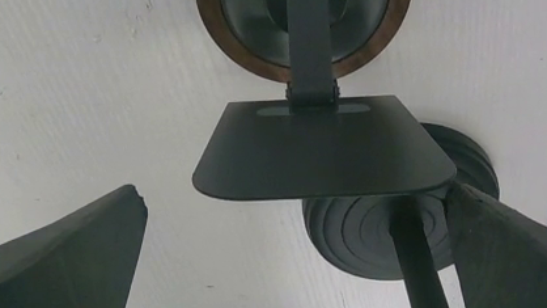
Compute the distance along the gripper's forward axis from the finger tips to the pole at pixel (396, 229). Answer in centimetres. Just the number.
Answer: 5.9
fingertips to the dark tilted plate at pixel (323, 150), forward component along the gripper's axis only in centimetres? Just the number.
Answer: 0.7
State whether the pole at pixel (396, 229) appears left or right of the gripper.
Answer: right
